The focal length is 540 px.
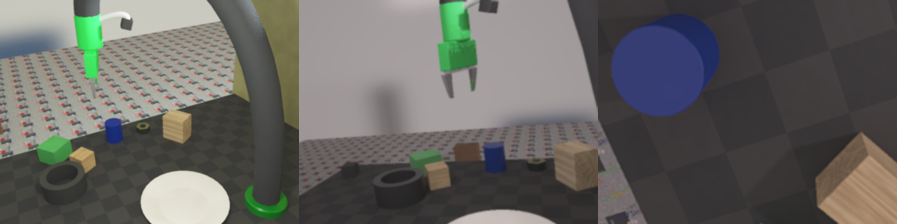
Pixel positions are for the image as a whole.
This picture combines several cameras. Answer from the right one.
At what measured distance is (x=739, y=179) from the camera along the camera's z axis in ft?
1.26

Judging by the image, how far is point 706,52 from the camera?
31.7cm

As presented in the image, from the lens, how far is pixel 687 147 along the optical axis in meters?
0.38

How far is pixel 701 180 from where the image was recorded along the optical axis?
387 mm

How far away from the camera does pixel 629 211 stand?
4.772ft
